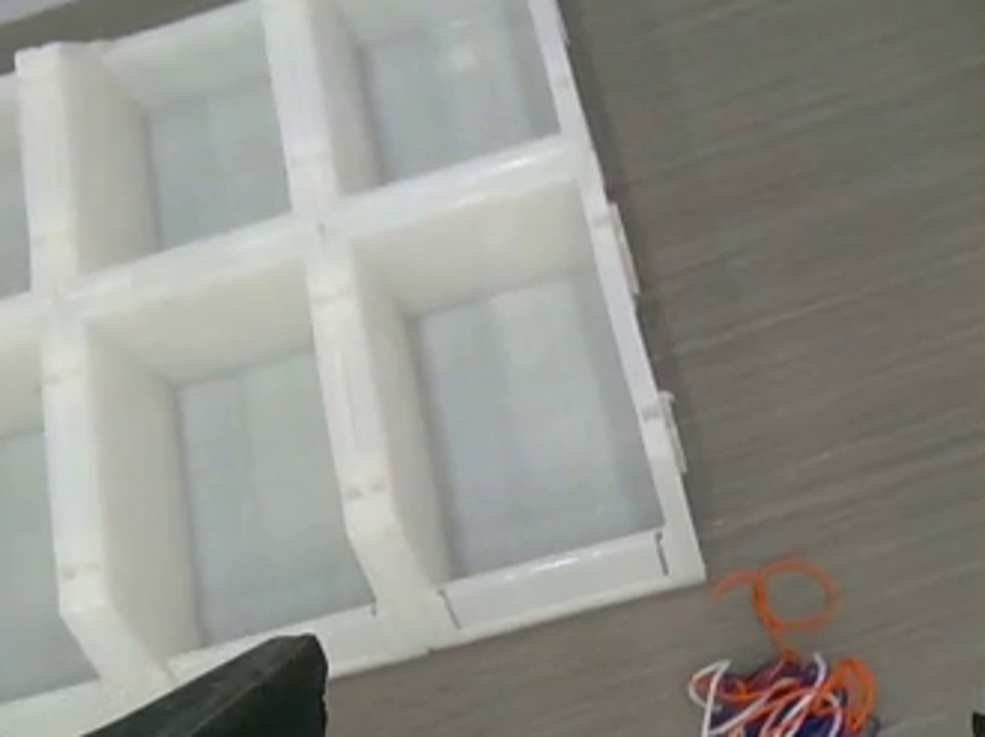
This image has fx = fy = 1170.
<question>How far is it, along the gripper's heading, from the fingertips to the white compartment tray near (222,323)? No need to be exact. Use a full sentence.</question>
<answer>Depth-wise, along the approach, the white compartment tray near (222,323) lies in front of the fingers by 33 cm.</answer>
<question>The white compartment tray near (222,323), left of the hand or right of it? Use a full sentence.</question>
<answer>In the photo, the white compartment tray near (222,323) is found to the left of the gripper.</answer>
